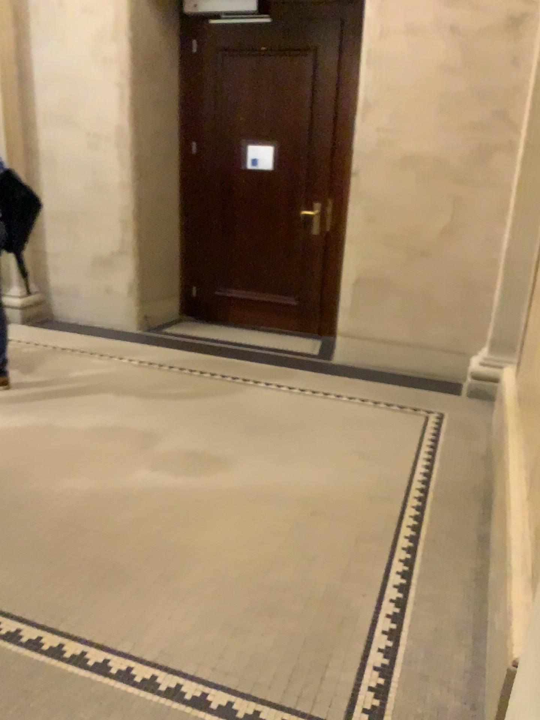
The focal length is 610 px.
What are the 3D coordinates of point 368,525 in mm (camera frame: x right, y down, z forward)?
(406, 702, 2533)

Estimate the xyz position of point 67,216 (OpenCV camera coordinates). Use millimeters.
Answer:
(-1620, -1124, 4824)

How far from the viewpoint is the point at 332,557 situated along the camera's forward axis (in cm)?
233

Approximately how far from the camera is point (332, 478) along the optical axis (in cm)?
290

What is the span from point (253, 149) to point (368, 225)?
130 centimetres

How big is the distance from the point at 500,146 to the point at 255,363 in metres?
2.12

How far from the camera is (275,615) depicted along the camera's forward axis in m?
2.01

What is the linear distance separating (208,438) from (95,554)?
1.06 meters

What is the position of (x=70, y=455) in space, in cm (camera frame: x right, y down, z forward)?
(-99, 48, 298)

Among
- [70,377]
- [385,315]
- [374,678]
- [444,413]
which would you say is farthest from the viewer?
[385,315]

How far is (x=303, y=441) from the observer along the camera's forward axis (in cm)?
326

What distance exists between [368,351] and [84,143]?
266cm

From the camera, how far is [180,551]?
231 centimetres

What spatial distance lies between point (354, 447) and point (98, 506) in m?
1.35

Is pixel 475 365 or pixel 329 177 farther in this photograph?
pixel 329 177

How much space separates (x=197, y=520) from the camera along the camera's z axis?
2.51 meters

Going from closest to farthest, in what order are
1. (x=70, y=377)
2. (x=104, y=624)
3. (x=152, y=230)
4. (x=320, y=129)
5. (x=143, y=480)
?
(x=104, y=624) < (x=143, y=480) < (x=70, y=377) < (x=320, y=129) < (x=152, y=230)

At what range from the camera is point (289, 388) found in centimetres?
395

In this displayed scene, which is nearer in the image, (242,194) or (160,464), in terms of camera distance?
(160,464)

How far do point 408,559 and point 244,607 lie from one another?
2.22 feet

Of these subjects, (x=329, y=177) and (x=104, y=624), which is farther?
(x=329, y=177)

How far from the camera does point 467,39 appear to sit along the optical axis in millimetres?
3598

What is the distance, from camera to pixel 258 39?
15.0 ft
